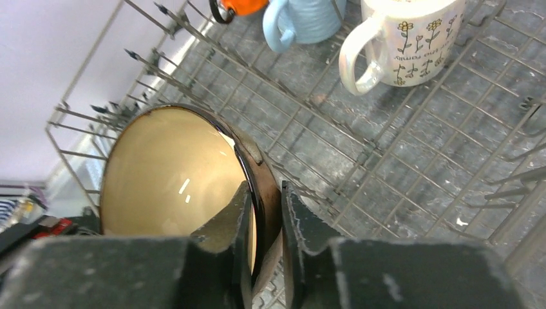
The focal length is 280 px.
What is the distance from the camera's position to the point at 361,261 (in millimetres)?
33

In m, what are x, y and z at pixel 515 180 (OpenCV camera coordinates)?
(0.260, 0.027, 0.294)

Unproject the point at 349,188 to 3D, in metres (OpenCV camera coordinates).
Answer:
(0.102, 0.043, 0.366)

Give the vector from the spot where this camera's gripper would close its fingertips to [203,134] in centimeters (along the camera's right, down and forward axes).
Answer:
(-3.9, -2.9, 1.8)

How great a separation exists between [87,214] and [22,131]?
29.9 centimetres

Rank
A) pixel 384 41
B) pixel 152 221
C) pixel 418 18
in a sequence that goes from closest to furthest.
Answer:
pixel 152 221
pixel 418 18
pixel 384 41

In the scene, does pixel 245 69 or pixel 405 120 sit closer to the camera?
pixel 405 120

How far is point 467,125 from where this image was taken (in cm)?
32.0

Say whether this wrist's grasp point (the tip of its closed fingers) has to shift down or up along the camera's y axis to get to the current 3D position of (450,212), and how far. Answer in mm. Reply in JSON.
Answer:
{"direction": "down", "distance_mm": 49}

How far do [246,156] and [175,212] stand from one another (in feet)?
0.29

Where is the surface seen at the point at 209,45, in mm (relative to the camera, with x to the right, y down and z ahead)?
(-114, -202, 508)

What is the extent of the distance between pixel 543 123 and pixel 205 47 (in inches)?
19.43

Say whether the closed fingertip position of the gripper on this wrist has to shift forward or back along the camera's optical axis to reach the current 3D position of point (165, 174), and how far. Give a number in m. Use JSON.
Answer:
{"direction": "forward", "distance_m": 0.034}

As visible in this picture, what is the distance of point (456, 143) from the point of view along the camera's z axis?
32.2 cm

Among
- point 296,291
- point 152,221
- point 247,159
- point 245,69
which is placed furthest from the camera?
point 245,69

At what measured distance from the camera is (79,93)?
55.0 centimetres

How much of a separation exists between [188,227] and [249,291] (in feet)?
0.34

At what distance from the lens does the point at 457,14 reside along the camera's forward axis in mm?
222

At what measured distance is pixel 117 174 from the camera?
17.7 cm

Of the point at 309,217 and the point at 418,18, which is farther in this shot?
the point at 418,18

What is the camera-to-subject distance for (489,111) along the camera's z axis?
312mm

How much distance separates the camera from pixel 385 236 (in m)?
0.34

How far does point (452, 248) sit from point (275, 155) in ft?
1.27

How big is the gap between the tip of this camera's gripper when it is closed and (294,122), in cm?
27.5

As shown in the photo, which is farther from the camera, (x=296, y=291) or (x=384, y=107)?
(x=384, y=107)

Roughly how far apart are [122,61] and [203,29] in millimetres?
181

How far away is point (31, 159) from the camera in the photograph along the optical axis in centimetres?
59.9
